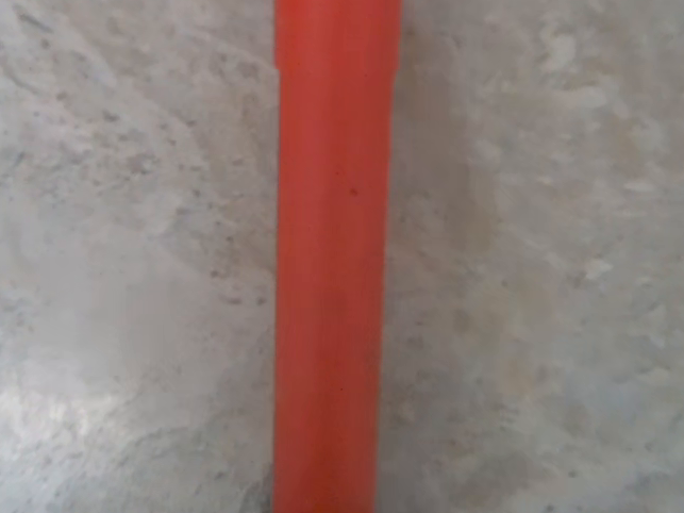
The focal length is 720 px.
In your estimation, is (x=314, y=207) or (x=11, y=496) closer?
(x=314, y=207)

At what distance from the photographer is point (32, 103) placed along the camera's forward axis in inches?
3.40

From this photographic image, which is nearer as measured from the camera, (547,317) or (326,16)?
(326,16)

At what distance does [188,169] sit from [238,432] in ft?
0.115

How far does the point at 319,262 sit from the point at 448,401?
0.029 m

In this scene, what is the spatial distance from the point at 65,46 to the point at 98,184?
0.017 metres

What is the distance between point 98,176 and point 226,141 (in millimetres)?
17

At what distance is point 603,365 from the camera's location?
0.331ft

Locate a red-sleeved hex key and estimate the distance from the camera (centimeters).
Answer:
(338, 136), 8.1 centimeters

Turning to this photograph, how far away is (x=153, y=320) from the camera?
97mm

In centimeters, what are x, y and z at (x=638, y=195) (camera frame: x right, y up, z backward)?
(3.8, 0.8, -9.3)

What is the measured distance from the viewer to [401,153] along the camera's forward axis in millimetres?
90

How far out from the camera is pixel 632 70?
0.087m

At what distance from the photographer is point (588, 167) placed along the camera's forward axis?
9.1 cm

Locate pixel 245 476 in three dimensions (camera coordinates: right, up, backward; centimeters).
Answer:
(-1.4, -2.8, -10.5)

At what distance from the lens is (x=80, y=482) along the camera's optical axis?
0.343 feet

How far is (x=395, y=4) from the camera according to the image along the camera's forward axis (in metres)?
0.081
